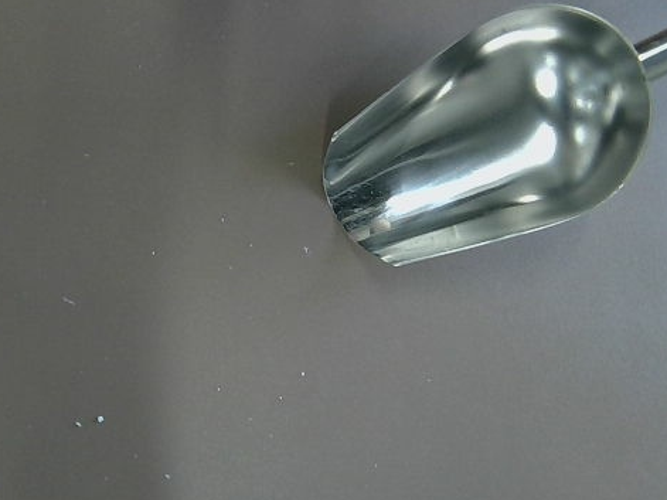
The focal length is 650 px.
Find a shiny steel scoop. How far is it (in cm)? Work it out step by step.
Pixel: (490, 136)
Opposite edges: (499, 16), (593, 205)
Apparent size = sqrt((593 - 499)**2 + (205 - 16)**2) = 211 px
Actual size ~ 9.7 cm
Distance from the camera = focal length * actual size / apparent size = 650 * 9.7 / 211 = 29.9 cm
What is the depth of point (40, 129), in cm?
31.2
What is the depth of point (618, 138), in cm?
30.0
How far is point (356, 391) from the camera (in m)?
0.332
